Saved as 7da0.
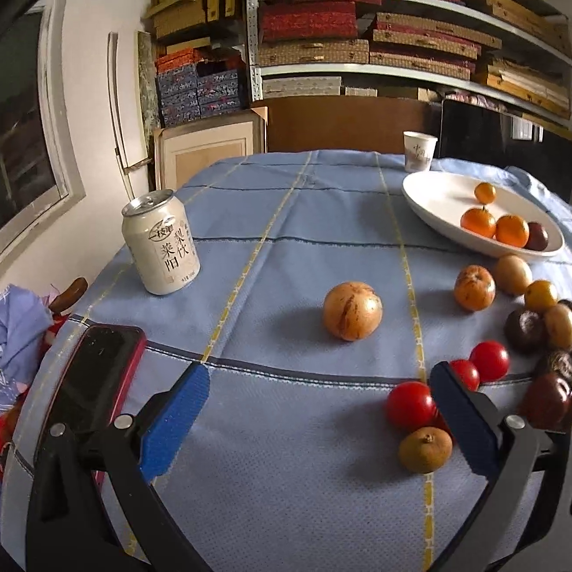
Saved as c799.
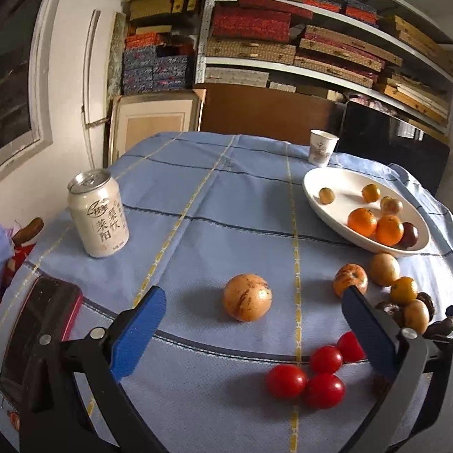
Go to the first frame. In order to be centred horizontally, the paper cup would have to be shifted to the left.
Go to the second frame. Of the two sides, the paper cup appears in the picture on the right.
